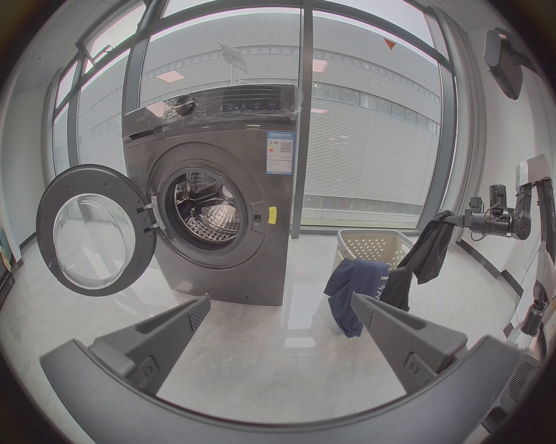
From the camera, how far is the shiny metal drum at (209, 210)?
~0.771 meters

Quick one: depth of the tall grey front-loading washing machine at (232, 174)?
~0.405 meters

From the spot at pixel (268, 142), how far is the shiny metal drum at (209, 210)?
~0.559 meters

Depth reading at the spot at pixel (268, 142)?
~0.354 meters

how far is the spot at pixel (339, 162) from the tall grey front-loading washing machine at (232, 174) in real life
~1.007 meters

